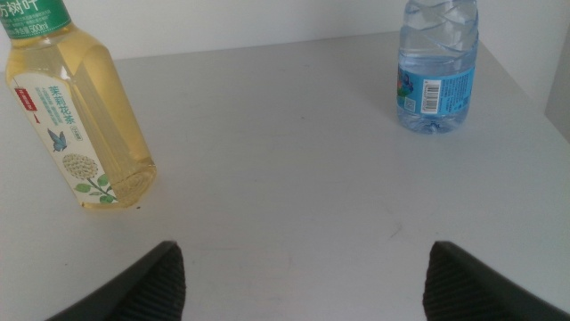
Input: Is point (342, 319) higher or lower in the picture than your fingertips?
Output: lower
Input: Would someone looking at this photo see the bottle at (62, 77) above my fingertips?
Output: yes
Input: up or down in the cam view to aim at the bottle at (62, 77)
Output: up
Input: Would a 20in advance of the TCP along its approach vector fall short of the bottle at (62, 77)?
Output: no
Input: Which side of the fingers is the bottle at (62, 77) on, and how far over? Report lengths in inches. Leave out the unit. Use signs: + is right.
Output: -6.1
